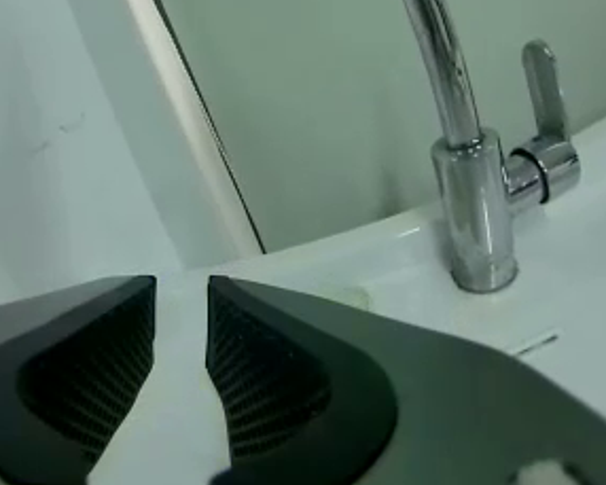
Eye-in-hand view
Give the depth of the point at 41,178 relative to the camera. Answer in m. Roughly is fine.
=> ~0.31 m
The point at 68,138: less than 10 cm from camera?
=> No
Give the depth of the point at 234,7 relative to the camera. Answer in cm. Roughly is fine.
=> ~33 cm
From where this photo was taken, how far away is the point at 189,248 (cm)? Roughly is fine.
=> ~35 cm
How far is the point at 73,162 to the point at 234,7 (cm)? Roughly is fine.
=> ~29 cm
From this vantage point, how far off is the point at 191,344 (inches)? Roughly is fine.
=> ~12 in
